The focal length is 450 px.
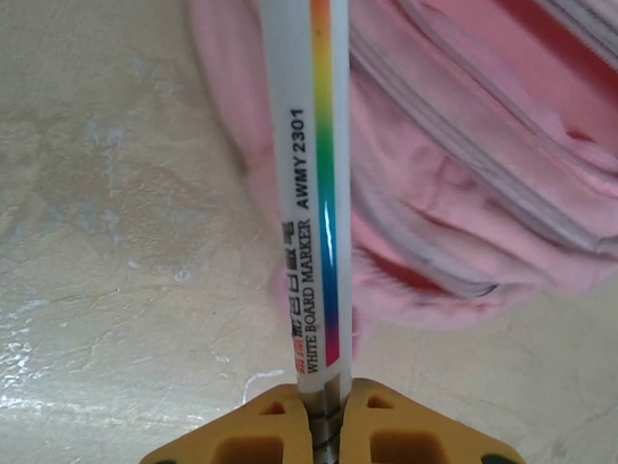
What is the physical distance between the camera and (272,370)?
0.718 ft

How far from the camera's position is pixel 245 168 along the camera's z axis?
0.670ft

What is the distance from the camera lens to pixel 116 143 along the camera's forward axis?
0.177 metres

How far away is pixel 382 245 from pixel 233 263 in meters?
0.083

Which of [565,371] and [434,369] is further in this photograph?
[565,371]

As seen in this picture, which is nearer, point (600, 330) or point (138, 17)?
point (138, 17)

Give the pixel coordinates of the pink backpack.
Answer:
(497,134)

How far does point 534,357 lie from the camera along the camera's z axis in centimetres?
33.0

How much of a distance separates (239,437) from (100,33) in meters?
0.161

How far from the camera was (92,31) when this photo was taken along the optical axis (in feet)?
0.556

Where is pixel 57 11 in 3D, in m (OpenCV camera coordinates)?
(-0.090, -0.079, 0.164)

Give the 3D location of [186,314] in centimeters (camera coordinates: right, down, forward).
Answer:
(-5.4, 3.6, 19.6)

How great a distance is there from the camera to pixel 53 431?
17.4 centimetres

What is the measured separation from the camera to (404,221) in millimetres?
237

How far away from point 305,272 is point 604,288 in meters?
0.400

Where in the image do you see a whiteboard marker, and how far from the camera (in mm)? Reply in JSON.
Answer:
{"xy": [324, 201], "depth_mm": 66}

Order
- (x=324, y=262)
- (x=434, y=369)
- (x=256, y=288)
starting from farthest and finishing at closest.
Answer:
(x=434, y=369)
(x=256, y=288)
(x=324, y=262)

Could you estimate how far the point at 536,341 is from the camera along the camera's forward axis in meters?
0.328

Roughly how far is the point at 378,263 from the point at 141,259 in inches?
4.83
